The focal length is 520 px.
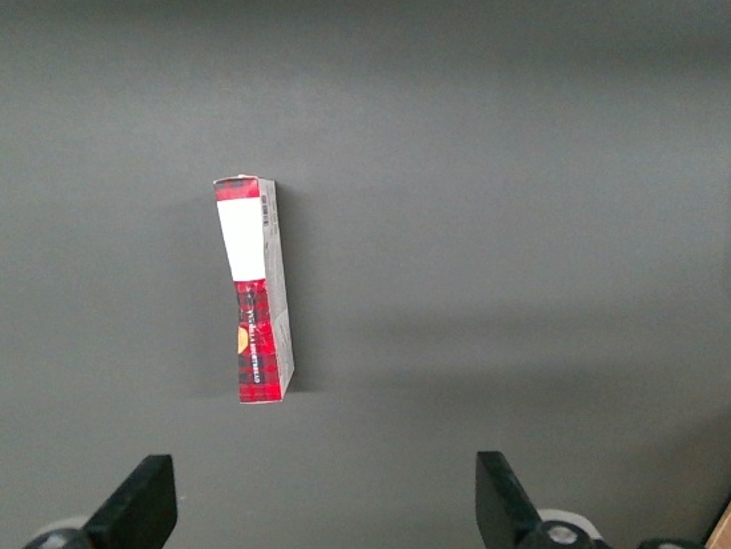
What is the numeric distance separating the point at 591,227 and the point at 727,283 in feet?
0.526

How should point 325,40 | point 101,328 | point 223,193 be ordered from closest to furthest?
point 223,193
point 325,40
point 101,328

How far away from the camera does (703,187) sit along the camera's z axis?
0.523 m

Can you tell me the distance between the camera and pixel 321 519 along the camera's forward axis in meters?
0.579

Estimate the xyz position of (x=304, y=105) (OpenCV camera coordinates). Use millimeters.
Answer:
(-59, -163, 504)

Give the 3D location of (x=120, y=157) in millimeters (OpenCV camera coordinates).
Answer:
(-242, -115, 508)

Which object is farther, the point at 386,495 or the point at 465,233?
the point at 386,495

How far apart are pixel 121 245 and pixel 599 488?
0.584 meters

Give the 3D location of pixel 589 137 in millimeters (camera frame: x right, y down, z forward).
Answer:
(219, -134, 512)

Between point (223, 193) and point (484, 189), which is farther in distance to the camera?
point (484, 189)

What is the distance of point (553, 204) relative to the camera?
1.713ft

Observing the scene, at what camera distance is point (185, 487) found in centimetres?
59.5

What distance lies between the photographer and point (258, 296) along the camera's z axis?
0.460 meters

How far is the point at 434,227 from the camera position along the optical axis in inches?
20.65

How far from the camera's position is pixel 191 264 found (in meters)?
0.527

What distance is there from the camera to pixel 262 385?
1.640 ft

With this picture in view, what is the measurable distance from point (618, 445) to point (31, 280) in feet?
2.146

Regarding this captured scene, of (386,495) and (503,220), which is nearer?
(503,220)

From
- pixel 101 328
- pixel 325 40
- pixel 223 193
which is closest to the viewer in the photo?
pixel 223 193

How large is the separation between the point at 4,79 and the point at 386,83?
0.366 m

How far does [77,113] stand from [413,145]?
328mm

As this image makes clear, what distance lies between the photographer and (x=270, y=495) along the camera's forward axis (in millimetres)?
572

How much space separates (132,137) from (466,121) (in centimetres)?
32.7
